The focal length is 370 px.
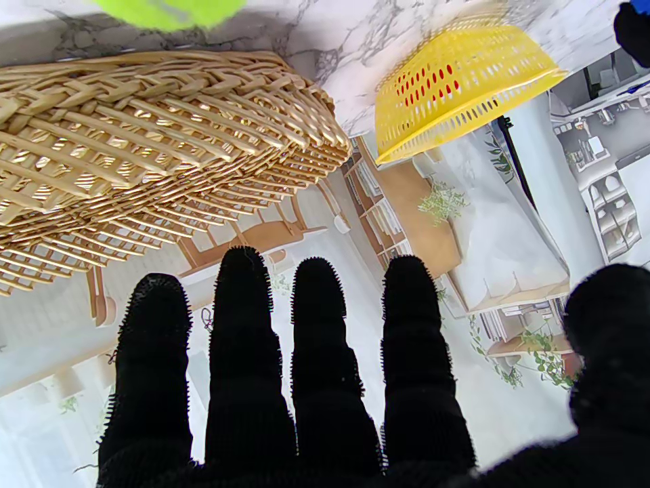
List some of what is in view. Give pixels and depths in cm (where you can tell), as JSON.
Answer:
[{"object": "ball", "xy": [172, 10]}, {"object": "wicker basket", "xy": [112, 136], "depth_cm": 15.5}]

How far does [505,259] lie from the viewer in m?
1.119

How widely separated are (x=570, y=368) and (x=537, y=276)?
0.320 metres

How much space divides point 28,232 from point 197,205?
5.25 inches

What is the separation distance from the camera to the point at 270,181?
1.191 feet

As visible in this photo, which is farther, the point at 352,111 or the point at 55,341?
the point at 55,341

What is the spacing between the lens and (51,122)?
14.8cm

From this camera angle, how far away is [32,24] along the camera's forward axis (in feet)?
0.489

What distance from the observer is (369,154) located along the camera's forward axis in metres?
1.067

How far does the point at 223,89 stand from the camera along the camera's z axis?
0.592 feet

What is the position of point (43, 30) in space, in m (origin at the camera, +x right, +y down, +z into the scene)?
(-0.117, -0.088, 0.155)

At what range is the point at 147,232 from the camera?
35.0 cm

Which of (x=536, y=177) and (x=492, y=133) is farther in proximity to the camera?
(x=536, y=177)

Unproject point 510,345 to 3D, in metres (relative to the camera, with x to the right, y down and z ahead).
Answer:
(0.561, 0.306, 1.100)

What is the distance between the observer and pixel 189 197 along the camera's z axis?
362 millimetres

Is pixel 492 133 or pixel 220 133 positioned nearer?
pixel 220 133

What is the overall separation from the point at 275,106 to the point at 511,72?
20.6cm

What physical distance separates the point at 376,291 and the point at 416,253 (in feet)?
0.654
